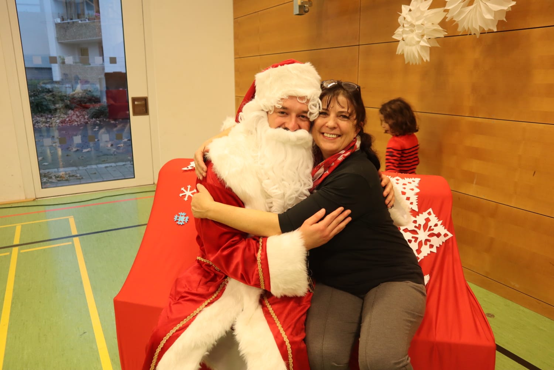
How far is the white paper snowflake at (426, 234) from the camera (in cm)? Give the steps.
Edges: (412, 216), (434, 252)
Physical size ≈ 21.7 cm
Apparent size = √((434 − 412)² + (252 − 216)²) = 42 px
Focal length ≈ 400 px
Distance = focal length × physical size / apparent size = 400 × 21.7 / 42 = 206.7 cm
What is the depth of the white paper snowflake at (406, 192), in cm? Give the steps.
Edges: (410, 177), (410, 213)
Physical size ≈ 19.2 cm
Apparent size = 213 − 177 = 36 px
Distance = focal length × physical size / apparent size = 400 × 19.2 / 36 = 213.3 cm
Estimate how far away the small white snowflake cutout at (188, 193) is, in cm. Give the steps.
Edges: (194, 188), (183, 200)
Physical size ≈ 9.2 cm
Apparent size = √((194 − 183)² + (200 − 188)²) = 16 px
Distance = focal length × physical size / apparent size = 400 × 9.2 / 16 = 230.0 cm
